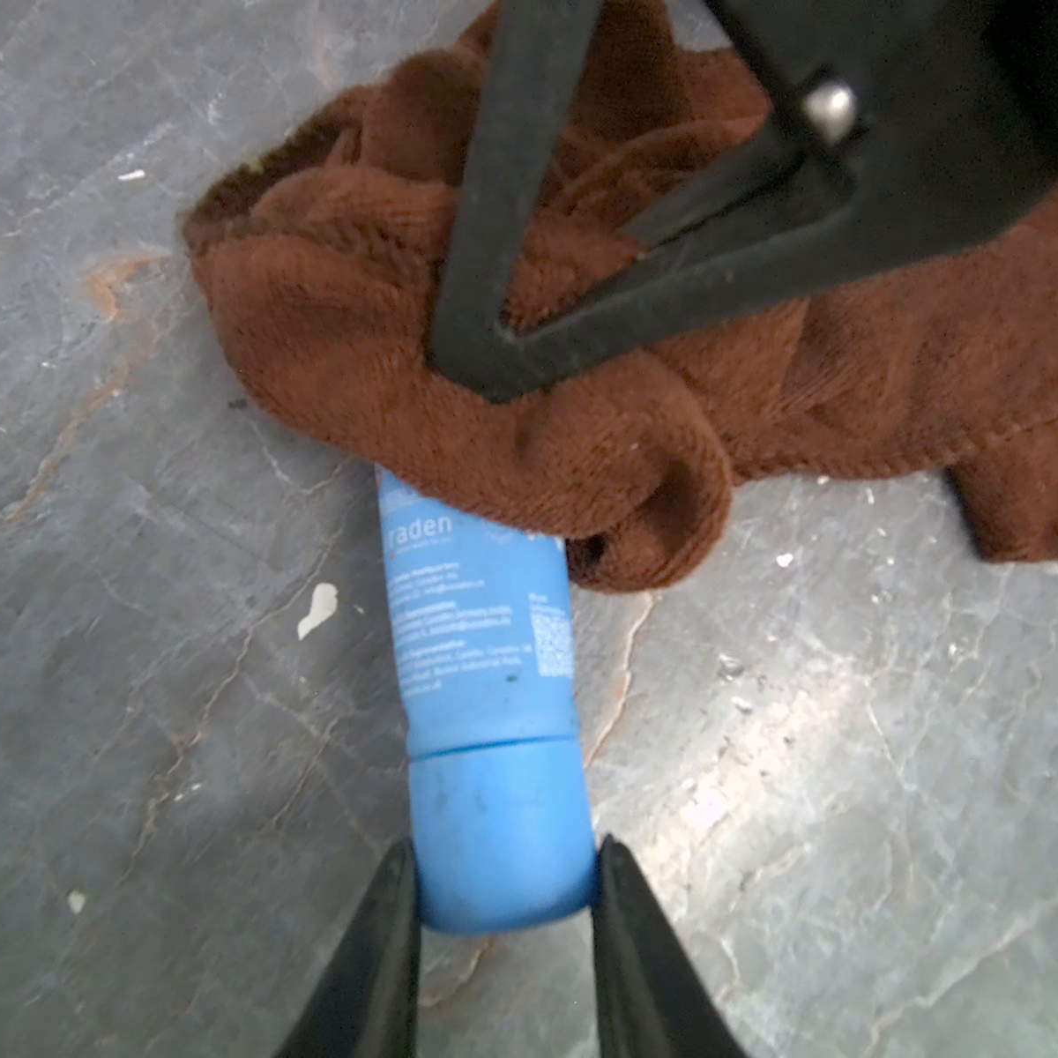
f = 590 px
Does a leftward nudge carry the brown cloth located at (1000, 361) away from the centre or toward the centre of the image?
1) toward the centre
2) away from the centre
1
Would you need to add to the brown cloth located at (1000, 361)'s x-coordinate to reach the centre's x?
1) no
2) yes
1
